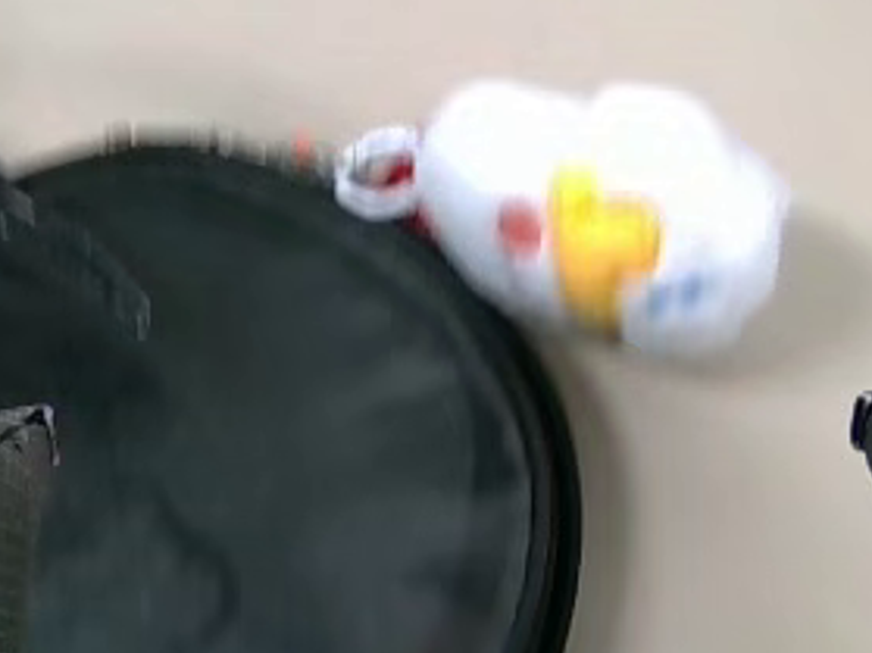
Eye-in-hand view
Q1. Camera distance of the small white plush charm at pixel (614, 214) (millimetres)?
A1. 219 mm

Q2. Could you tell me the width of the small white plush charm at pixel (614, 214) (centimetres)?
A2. 4 cm

